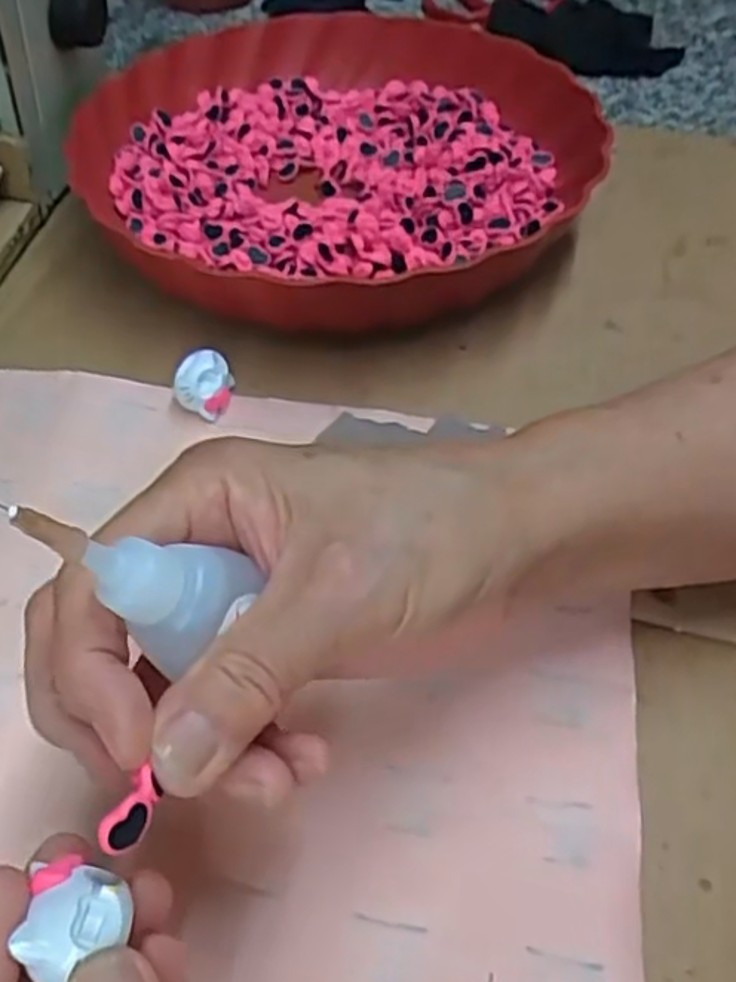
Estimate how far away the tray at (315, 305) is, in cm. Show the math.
Opposite edges: (67, 168), (610, 168)
Actual span: about 26.2 cm
Apparent span = 610 - 67 = 543 px
Focal length: about 930 px
Distance = focal length * actual span / apparent span = 930 * 26.2 / 543 = 44.9 cm
